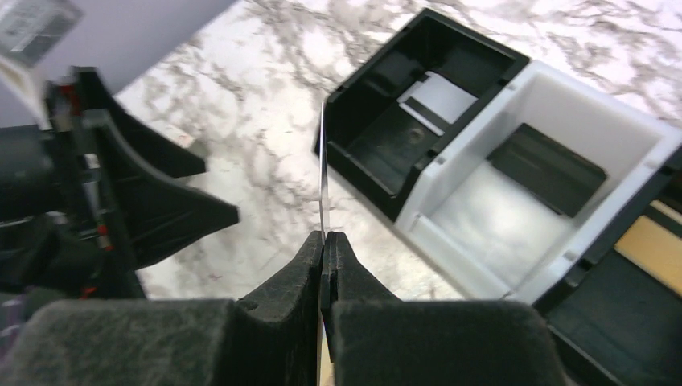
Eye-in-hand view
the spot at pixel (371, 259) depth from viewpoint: 342 millimeters
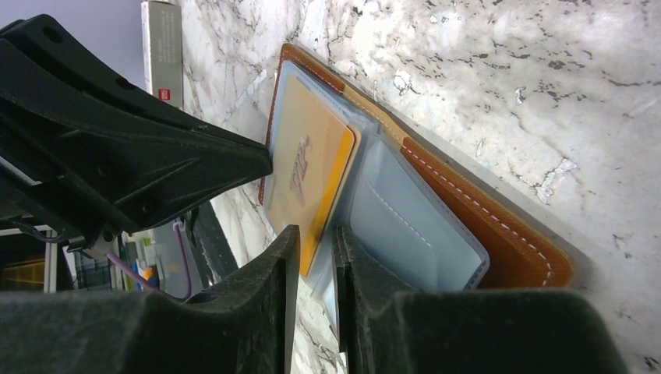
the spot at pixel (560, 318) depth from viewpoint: 32 millimeters
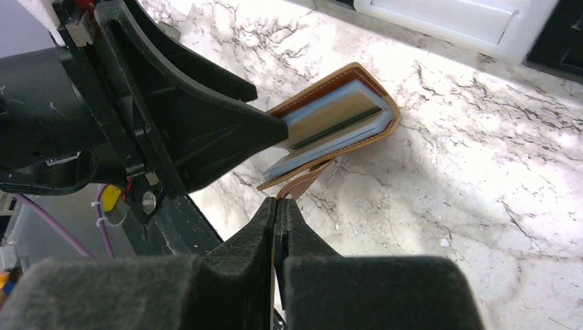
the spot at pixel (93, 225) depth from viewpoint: 479 millimeters
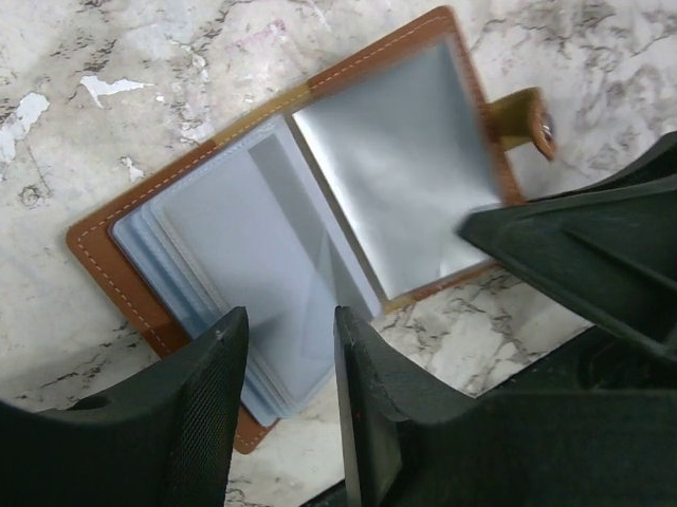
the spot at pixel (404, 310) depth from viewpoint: 221 millimeters
